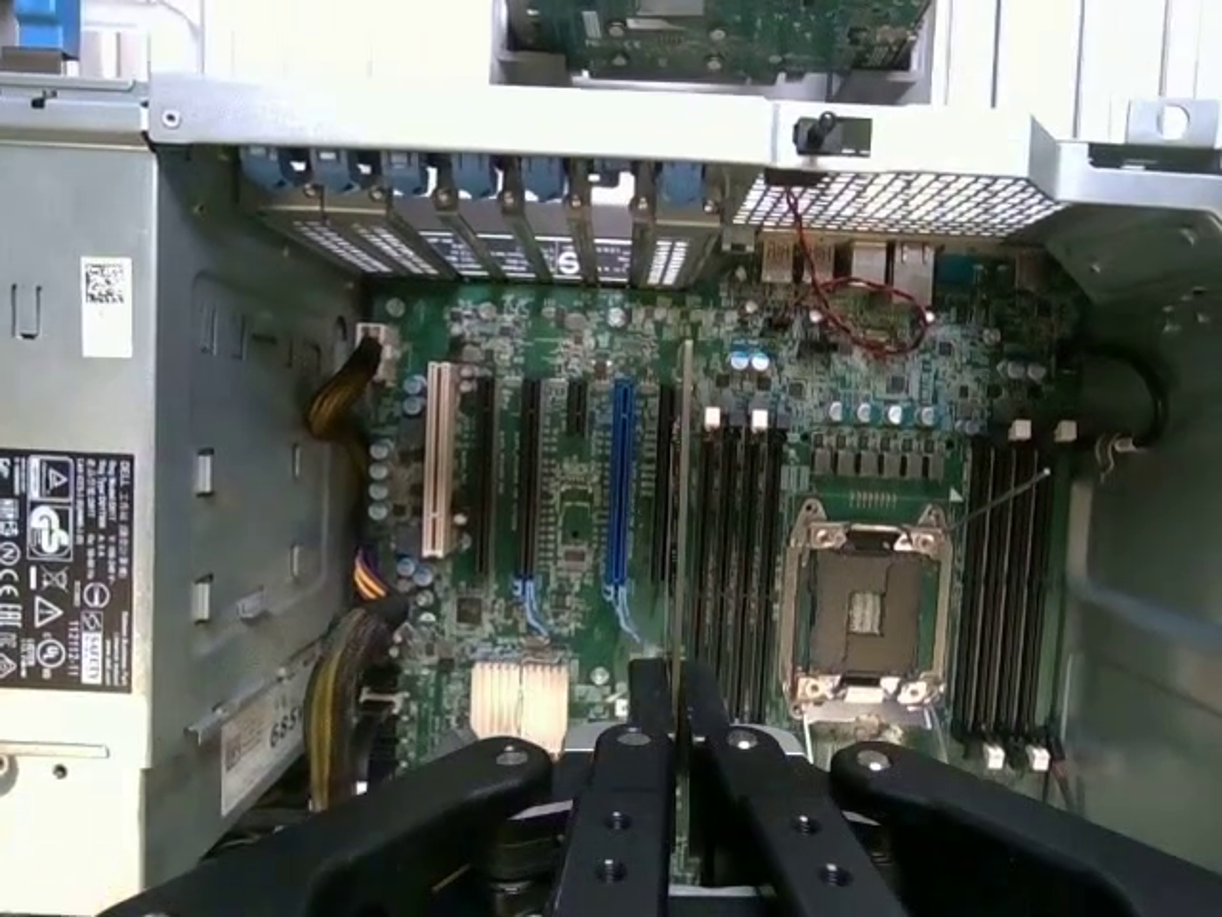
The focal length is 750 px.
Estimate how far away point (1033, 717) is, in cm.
34.6
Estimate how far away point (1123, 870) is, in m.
0.075
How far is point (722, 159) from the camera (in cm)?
18.9
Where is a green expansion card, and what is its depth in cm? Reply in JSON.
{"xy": [617, 39], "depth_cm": 30.8}
